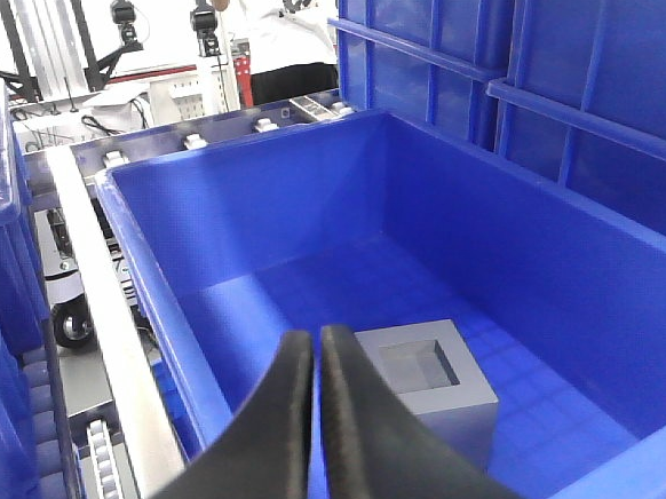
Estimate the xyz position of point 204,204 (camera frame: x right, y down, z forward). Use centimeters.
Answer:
(-13.9, -4.9, 59.8)

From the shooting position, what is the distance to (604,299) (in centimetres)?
45.9

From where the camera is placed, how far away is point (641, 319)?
0.44 m

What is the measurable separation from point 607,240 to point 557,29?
0.30m

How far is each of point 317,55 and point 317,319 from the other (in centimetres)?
131.4

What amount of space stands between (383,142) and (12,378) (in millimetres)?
458

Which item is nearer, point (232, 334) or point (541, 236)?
point (541, 236)

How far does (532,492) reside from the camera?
43.0 centimetres

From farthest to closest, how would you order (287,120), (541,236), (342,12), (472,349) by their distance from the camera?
(287,120)
(342,12)
(472,349)
(541,236)

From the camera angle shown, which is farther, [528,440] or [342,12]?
[342,12]

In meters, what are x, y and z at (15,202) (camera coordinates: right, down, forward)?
(-0.295, -0.044, 0.512)

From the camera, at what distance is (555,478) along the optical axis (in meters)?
0.44

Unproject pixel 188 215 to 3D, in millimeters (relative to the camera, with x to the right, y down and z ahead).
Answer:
(-155, -36, 596)

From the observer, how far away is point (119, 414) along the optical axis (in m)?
0.41

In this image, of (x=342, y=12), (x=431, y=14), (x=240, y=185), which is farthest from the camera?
(x=342, y=12)

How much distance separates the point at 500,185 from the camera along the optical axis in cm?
52.4

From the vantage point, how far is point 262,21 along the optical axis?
5.766 ft

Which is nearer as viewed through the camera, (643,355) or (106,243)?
(643,355)

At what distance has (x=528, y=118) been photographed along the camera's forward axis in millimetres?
692

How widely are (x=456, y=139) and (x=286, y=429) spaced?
53.9cm

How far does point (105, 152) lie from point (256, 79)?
0.81m

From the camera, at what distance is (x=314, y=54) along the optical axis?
1725 millimetres

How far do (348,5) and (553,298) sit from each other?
2.414 feet
